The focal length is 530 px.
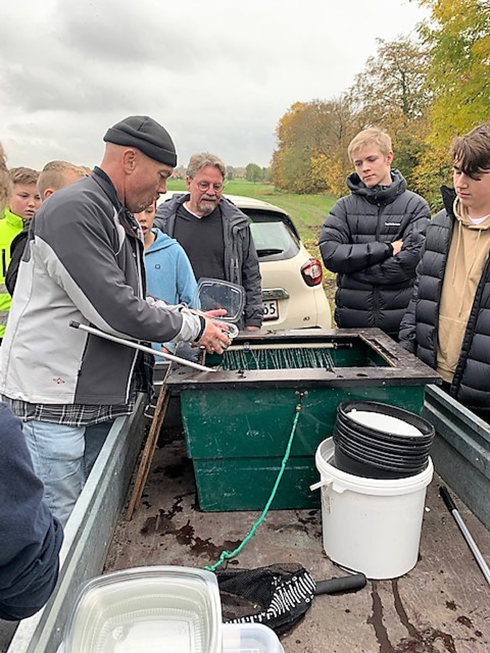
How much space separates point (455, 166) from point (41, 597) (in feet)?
7.25

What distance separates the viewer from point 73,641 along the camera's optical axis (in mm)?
1140

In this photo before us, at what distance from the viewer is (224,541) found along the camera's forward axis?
1906mm

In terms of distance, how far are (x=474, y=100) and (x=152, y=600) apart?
48.4 ft

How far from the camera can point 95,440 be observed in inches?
84.7

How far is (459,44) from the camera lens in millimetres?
13609

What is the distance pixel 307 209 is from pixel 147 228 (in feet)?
79.1

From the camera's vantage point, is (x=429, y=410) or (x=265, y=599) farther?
(x=429, y=410)

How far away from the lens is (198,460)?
2.06 metres

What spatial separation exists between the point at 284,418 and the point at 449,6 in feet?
48.4

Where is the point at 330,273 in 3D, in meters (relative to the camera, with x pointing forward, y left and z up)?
(13.40, -2.15, 1.33)

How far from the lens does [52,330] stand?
1.82 metres

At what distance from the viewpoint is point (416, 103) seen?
24984mm

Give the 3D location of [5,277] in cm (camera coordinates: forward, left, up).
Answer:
(262, 118, 24)

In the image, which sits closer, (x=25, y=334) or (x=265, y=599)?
(x=265, y=599)

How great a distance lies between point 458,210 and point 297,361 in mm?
1047

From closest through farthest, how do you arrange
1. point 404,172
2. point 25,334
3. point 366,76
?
point 25,334 < point 404,172 < point 366,76

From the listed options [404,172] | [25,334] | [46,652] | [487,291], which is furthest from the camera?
[404,172]

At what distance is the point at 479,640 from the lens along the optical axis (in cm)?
143

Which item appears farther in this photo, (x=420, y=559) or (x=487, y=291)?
(x=487, y=291)

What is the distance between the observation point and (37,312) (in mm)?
1820

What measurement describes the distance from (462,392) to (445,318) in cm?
35

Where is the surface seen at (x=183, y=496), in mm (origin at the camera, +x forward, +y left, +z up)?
(2203, 254, -704)
